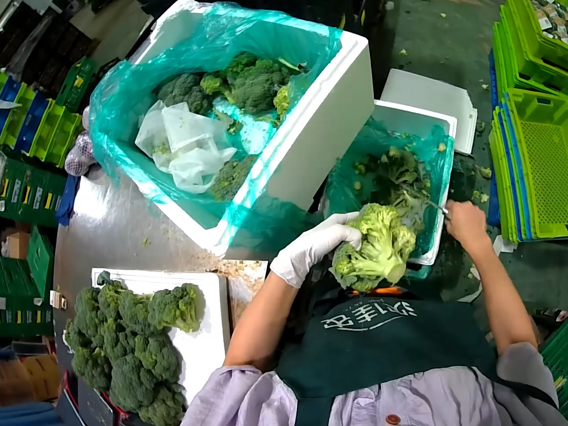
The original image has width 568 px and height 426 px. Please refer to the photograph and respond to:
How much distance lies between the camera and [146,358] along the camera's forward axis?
0.541 meters

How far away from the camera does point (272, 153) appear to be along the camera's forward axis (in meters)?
0.375

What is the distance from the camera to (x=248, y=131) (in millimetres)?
623

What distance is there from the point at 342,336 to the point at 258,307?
12.9 cm

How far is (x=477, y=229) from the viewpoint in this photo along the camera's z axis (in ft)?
1.292

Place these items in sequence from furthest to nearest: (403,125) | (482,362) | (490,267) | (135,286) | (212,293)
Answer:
(403,125) → (135,286) → (212,293) → (490,267) → (482,362)

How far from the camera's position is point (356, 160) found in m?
1.047

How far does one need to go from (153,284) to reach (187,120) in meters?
0.411

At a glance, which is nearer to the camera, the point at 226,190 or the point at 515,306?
the point at 515,306

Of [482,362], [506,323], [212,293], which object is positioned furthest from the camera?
[212,293]

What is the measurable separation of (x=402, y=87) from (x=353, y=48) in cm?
111.1

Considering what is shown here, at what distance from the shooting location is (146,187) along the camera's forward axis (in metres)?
0.443

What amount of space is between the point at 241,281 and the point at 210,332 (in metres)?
0.147

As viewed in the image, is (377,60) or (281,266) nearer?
(281,266)

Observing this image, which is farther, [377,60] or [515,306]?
[377,60]

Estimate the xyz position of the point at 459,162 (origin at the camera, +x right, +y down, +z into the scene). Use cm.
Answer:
(85.3, -25.8, 115.4)

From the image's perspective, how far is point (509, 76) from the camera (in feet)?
2.707

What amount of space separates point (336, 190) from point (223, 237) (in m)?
0.603

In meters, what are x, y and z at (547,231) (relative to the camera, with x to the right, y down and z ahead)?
(0.851, 0.057, 0.599)

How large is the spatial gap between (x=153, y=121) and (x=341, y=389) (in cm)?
61.5

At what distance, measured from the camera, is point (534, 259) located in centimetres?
92.1

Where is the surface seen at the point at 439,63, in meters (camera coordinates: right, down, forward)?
(0.877, -0.914, 1.284)

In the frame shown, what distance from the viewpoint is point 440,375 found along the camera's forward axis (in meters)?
0.207
